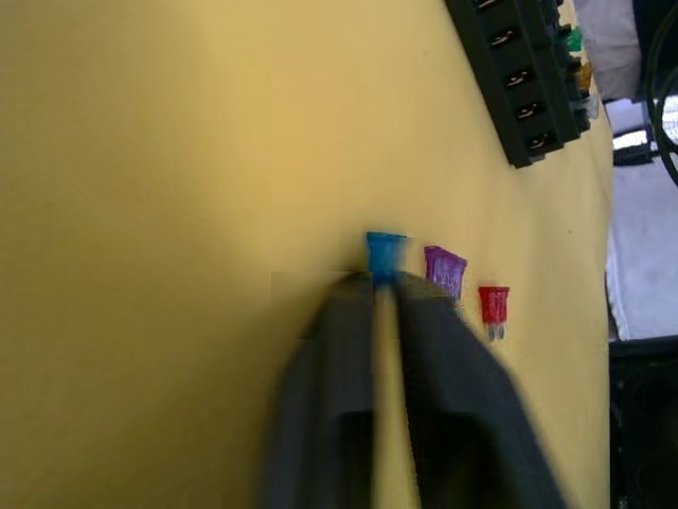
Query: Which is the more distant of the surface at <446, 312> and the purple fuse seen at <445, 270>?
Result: The more distant is the purple fuse seen at <445, 270>.
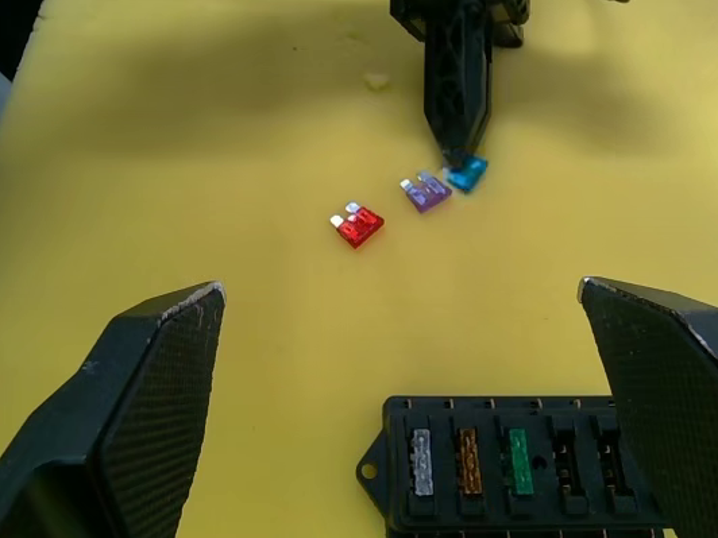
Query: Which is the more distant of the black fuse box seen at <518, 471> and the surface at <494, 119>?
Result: The more distant is the surface at <494, 119>.
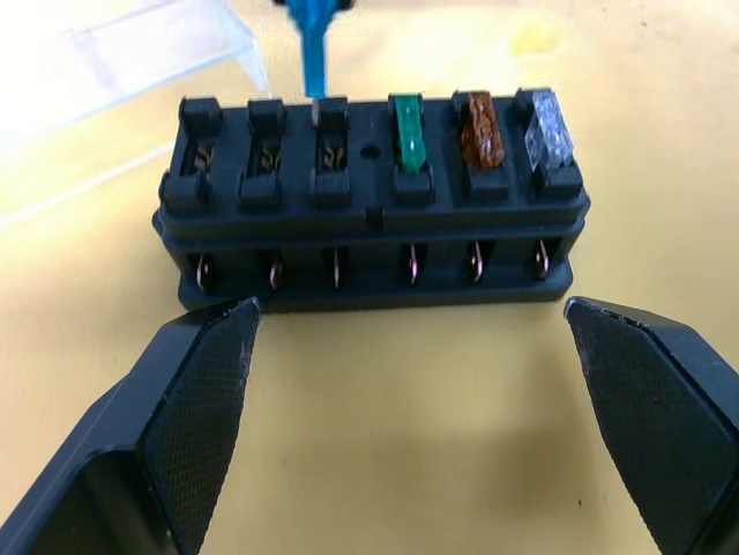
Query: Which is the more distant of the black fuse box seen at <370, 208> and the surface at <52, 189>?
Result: The more distant is the surface at <52, 189>.
